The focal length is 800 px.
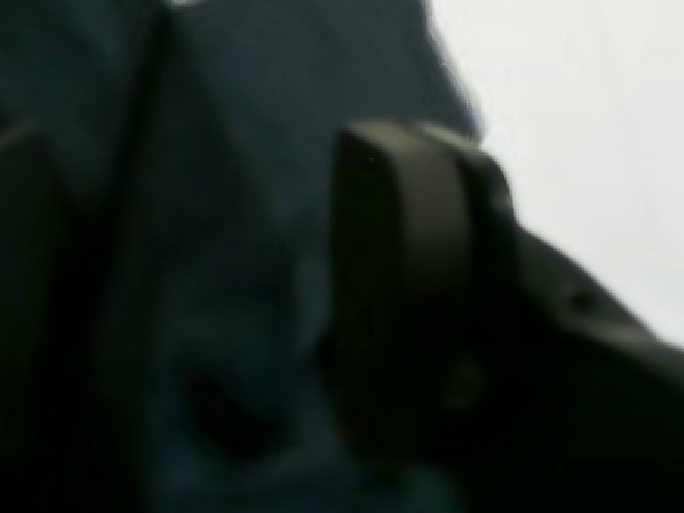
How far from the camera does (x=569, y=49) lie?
1.376 ft

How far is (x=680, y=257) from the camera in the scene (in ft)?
1.539

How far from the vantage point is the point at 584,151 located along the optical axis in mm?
416

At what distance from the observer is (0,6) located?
191 mm

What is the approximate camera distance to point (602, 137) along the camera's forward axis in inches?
16.88

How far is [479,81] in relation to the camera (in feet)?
1.192

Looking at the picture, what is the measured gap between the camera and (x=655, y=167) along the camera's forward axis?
464 mm
